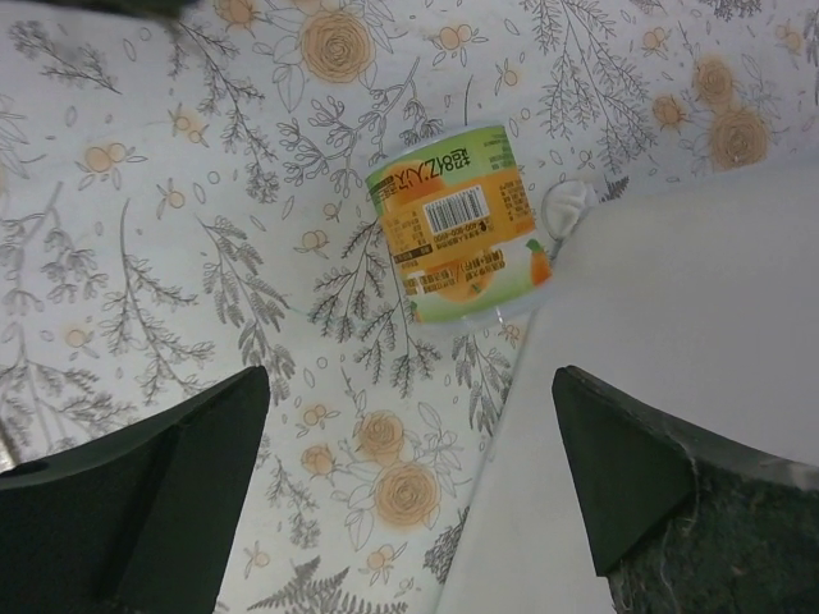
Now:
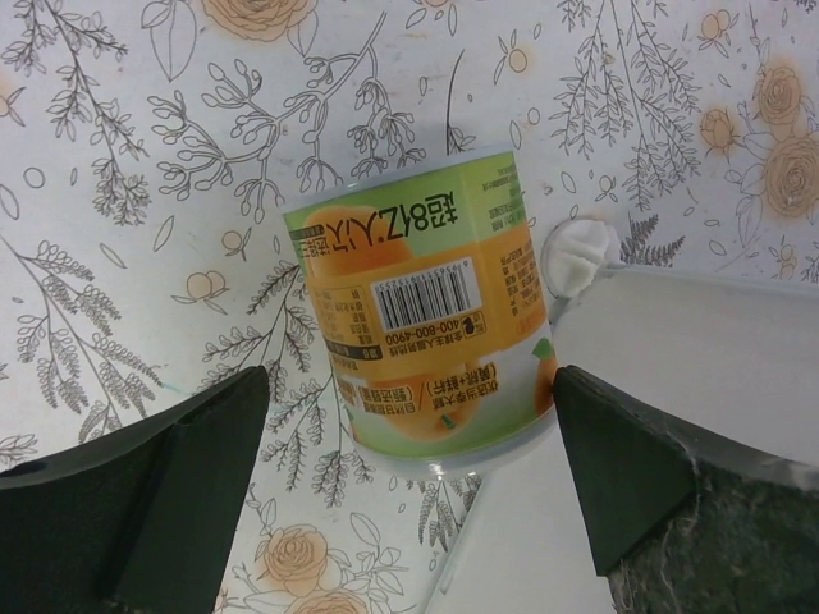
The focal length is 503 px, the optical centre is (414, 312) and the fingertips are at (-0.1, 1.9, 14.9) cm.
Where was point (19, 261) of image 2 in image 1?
[204, 229]
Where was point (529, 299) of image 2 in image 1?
[520, 213]
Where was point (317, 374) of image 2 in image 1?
[389, 298]
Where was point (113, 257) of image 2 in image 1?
[258, 224]
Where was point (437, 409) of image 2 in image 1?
[468, 281]
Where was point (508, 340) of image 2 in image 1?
[509, 236]
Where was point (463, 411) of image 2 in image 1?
[484, 280]
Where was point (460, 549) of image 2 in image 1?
[500, 431]
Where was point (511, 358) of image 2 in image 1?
[511, 247]
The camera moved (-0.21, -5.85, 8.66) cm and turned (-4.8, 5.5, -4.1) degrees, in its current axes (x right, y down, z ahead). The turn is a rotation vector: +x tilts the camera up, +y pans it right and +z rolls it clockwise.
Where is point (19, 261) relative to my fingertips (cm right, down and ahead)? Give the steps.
In image 1: (204, 229)
Lens distortion: small
Corrected for the turn = (204, 229) rotated by (4.8, -5.5, 4.1) degrees = (149, 162)
Disparity in x = 149 − 19 = 130 px
Pixels from centre = 149 − 414 = -265 px
Depth = (focal length × move right − pixels from centre × move ahead) / disparity = (503 × (-0.21) − (-265) × 8.66) / 130 = (-105.63 − (-2294.9)) / 130 = 2189.27 / 130 = 16.8 cm
Right of the camera ≈ -13.4 cm
Down from the camera ≈ -1.7 cm
From the fingertips = (right, down, depth) − fingertips = (-13.4, -1.7, 16.8) − (-0.1, 1.9, 14.9) = (-13.3, -3.6, 1.9) cm
Between the fingers? no
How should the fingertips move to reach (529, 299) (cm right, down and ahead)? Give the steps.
In image 1: (520, 213)
Lens distortion: small
Corrected for the turn = (520, 213) rotated by (4.8, -5.5, 4.1) degrees = (480, 177)
Disparity in y = 177 − 299 = -122 px
Pixels from centre = 177 − 312 = -135 px
Depth = (focal length × move down − pixels from centre × move ahead) / disparity = (503 × (-5.85) − (-135) × 8.66) / (-122) = (-2942.55 − (-1169.1)) / (-122) = -1773.45 / (-122) = 14.5 cm
Right of the camera = (x − centre x) × depth / focal length = (529 − 414) × 14.5 / 503 = 3.3 cm
Down from the camera = (y − centre y) × depth / focal length = (299 − 312) × 14.5 / 503 = -0.4 cm
From the fingertips = (right, down, depth) − fingertips = (3.3, -0.4, 14.5) − (-0.1, 1.9, 14.9) = (3.4, -2.3, -0.4) cm
Between the fingers? maybe
